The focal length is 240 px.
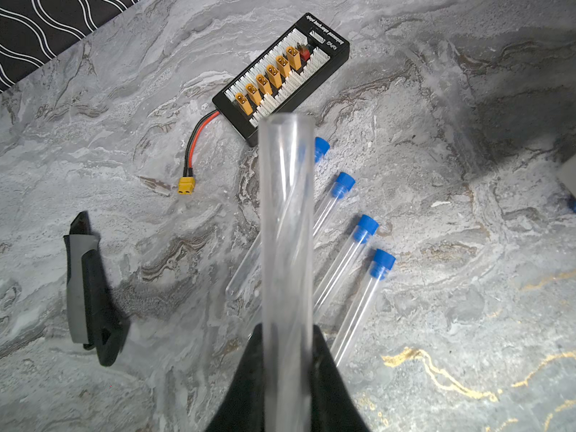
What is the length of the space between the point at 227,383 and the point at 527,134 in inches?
12.58

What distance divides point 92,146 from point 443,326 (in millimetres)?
407

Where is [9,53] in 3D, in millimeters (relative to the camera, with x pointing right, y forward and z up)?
(-429, 366, 234)

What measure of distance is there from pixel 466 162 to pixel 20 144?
0.531 meters

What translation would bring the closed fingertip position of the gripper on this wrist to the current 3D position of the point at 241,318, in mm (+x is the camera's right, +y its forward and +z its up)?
(-42, 117, -36)

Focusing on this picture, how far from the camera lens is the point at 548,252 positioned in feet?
0.589

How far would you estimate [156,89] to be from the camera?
0.301m

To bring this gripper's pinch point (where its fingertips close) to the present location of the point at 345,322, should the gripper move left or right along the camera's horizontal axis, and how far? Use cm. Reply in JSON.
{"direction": "right", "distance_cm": 4.4}

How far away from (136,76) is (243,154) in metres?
0.197

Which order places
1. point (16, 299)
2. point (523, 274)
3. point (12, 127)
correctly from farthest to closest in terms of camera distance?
point (12, 127)
point (16, 299)
point (523, 274)

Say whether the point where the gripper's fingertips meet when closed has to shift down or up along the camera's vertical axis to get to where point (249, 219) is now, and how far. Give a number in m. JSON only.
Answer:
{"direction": "up", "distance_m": 0.043}

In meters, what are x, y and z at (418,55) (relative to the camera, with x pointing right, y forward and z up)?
(0.134, 0.238, 0.154)

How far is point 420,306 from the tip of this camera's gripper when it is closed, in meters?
0.138

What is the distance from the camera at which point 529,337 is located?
6.74 inches

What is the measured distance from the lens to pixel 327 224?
218mm

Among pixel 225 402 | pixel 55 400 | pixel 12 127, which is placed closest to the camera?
pixel 225 402

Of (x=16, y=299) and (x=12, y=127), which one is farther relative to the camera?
(x=12, y=127)

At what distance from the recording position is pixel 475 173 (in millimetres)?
202

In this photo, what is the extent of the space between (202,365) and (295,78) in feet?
0.873

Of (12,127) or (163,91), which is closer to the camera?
(163,91)

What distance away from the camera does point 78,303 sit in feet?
0.750

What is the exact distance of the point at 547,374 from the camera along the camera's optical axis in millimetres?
166

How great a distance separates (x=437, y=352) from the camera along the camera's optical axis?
0.180m

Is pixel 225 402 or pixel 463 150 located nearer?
pixel 225 402

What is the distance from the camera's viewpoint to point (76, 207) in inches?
11.04

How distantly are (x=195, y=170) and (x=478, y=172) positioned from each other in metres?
0.268

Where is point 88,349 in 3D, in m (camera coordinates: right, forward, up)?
(-0.176, 0.222, -0.110)
